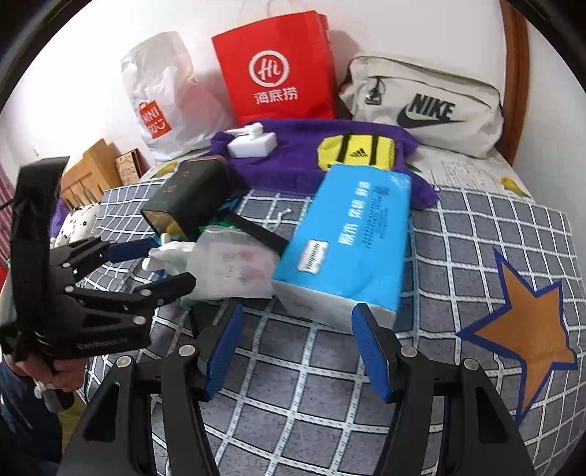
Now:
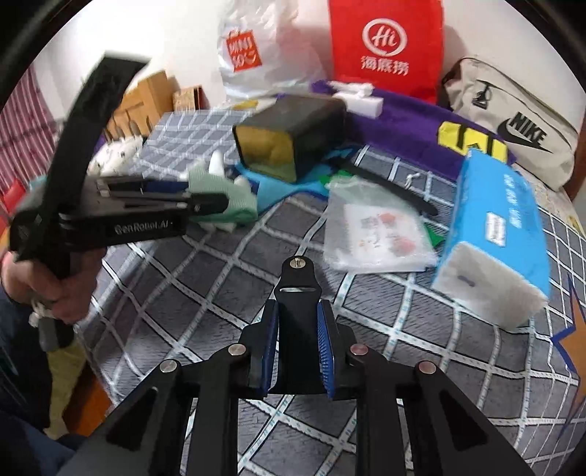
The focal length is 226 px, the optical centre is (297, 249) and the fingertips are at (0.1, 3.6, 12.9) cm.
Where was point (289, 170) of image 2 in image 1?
[183, 237]
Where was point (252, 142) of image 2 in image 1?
[155, 219]
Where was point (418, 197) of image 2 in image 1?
[287, 231]
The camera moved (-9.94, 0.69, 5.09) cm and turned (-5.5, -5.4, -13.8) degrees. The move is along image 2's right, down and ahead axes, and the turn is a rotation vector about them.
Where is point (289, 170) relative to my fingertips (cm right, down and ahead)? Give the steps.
Same point in image 1: (183, 237)
Lens distortion: too large to triangulate
Estimated depth ≈ 21.5 cm
Right of the camera ≈ -0.9 cm
Down from the camera ≈ -7.8 cm
From the fingertips = (right, down, depth) - fingertips = (-0.9, -7.8, 21.5) - (0.1, 3.6, 12.9) = (-1.0, -11.4, 8.6) cm
Would the fingertips close on that exact spot? no
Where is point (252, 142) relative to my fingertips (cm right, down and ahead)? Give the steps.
Same point in image 1: (155, 219)
Lens distortion: too large to triangulate
Estimated depth ≈ 21.2 cm
Right of the camera ≈ -4.6 cm
Down from the camera ≈ -11.1 cm
From the fingertips = (right, down, depth) - fingertips = (-4.6, -11.1, 21.2) - (0.1, 3.6, 12.9) = (-4.7, -14.7, 8.3) cm
Would the fingertips close on that exact spot? no
